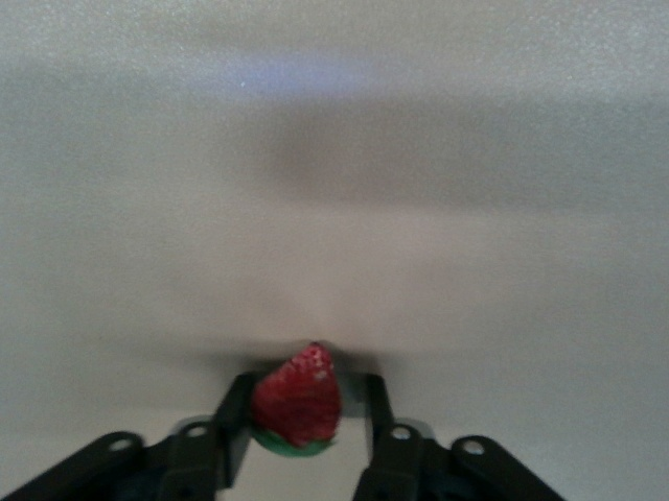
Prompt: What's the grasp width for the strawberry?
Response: 3.0 cm or so.

